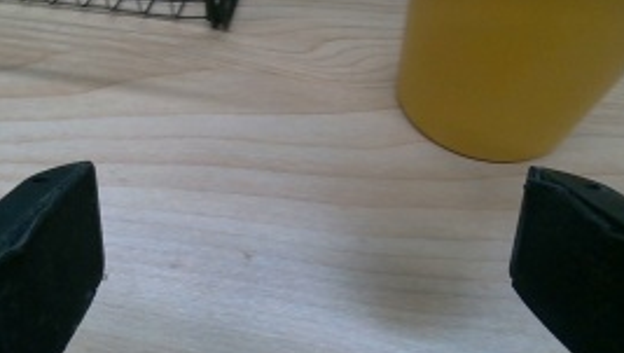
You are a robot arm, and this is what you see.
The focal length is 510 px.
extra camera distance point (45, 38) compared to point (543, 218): 10.1 centimetres.
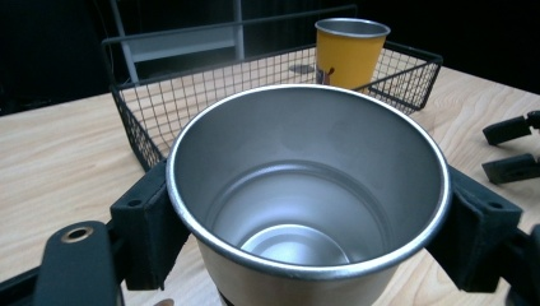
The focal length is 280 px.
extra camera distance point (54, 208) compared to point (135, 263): 17.6 centimetres.
